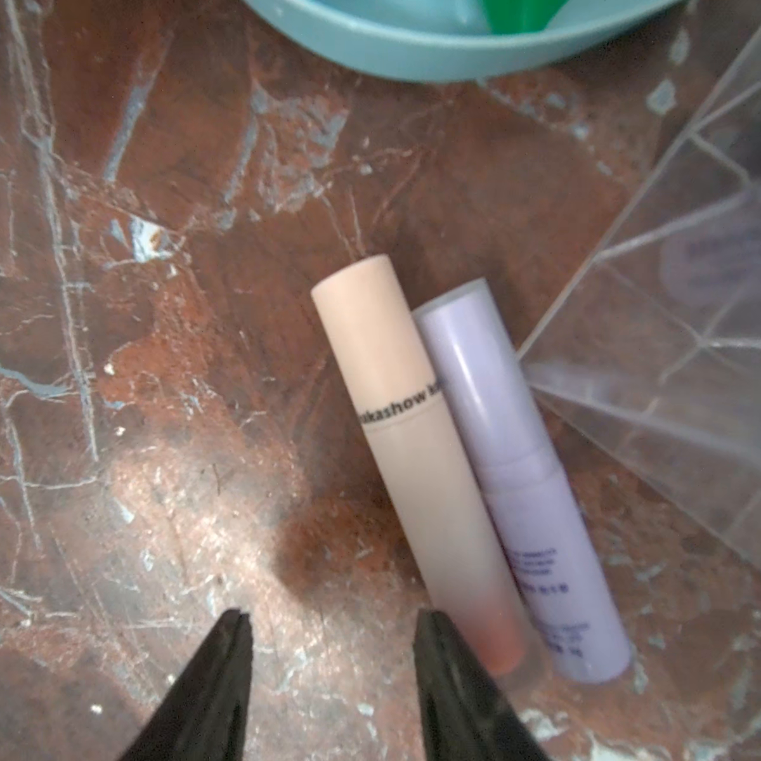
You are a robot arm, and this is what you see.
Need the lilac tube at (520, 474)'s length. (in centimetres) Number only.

8

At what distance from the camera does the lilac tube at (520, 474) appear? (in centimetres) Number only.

9

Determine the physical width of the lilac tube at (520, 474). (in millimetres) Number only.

17

